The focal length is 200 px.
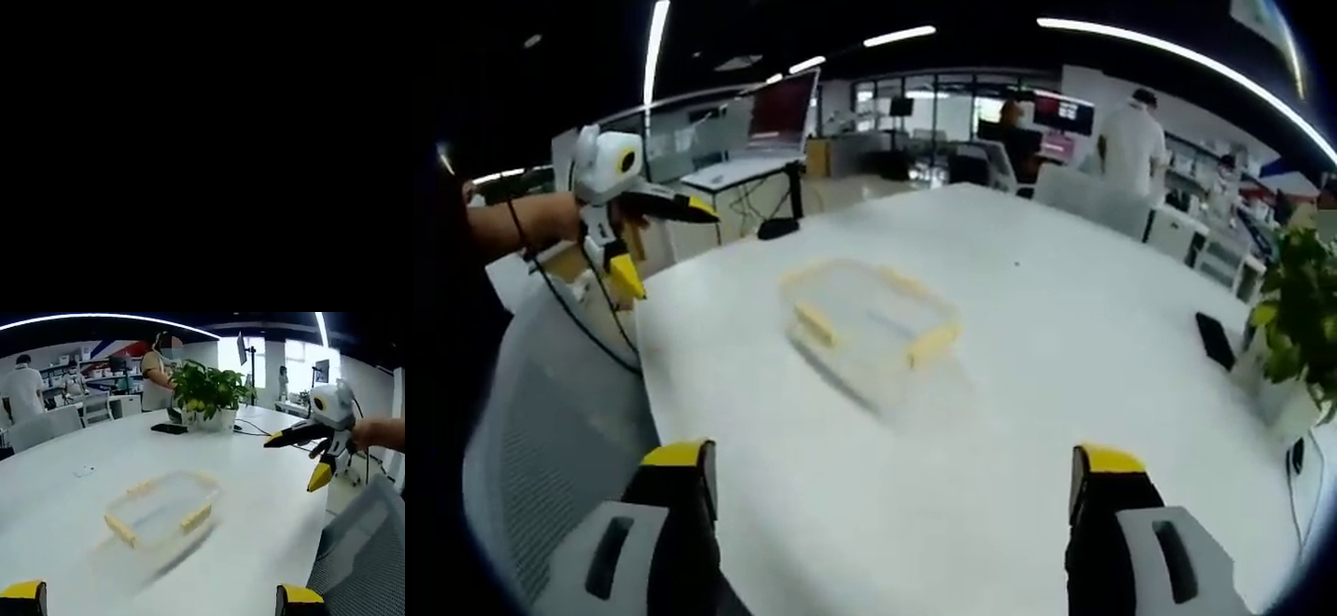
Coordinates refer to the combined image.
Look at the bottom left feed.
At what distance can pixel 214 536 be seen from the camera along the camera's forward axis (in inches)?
12.46

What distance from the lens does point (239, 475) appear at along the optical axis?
1.722 ft

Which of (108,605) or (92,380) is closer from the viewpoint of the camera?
(108,605)

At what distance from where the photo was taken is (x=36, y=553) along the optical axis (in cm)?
22.0

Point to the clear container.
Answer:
(164, 509)

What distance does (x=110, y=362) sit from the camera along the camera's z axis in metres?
3.810

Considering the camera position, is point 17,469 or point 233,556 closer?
point 233,556

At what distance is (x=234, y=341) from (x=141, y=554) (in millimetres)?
6577

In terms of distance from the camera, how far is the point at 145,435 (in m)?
0.809

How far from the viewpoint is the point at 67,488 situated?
0.415 meters

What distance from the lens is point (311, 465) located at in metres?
0.653

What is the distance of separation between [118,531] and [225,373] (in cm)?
77.9

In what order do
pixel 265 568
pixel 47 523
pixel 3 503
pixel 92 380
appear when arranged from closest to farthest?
pixel 265 568, pixel 47 523, pixel 3 503, pixel 92 380

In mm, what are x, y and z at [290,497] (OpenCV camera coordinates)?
(221, 72, 451)

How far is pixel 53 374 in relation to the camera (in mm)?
4023

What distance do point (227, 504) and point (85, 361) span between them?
606.9 centimetres

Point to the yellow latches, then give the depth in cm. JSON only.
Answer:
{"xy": [195, 516], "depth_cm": 25.8}

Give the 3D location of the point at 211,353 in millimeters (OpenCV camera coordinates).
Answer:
(464, -3693, 5879)

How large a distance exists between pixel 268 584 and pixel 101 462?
1.812 ft
